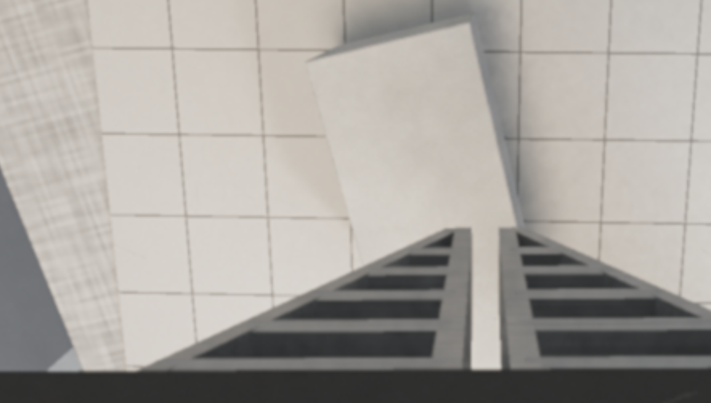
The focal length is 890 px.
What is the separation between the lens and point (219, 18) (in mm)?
493

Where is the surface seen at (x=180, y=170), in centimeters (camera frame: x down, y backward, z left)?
(-1.7, -51.9, 9.7)

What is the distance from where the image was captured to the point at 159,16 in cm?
49.8

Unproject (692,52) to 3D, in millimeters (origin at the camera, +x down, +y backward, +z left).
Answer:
(-80, -455, -180)

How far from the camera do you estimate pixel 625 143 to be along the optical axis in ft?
1.554

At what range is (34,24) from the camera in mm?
514

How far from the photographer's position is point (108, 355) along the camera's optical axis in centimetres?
56.1

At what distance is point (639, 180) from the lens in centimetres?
47.7

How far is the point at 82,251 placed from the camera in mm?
545

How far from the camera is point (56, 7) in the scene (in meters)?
0.509
